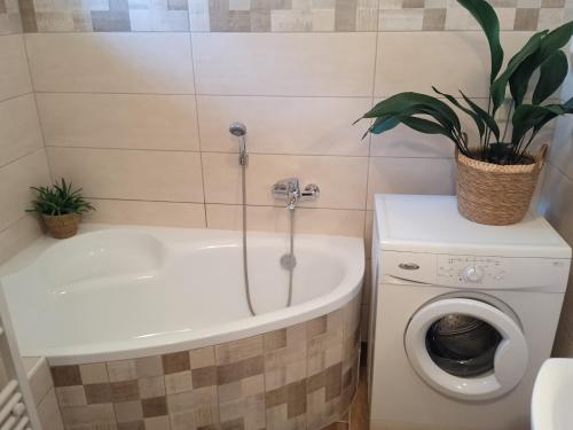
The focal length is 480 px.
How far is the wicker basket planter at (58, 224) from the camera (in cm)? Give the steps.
Endpoints: (41, 218), (81, 216)
Physical size ~ 17.5 cm
Apparent size = sqrt((81 - 41)**2 + (218 - 216)**2) = 40 px
Depth = focal length * physical size / apparent size = 480 * 17.5 / 40 = 210.0 cm
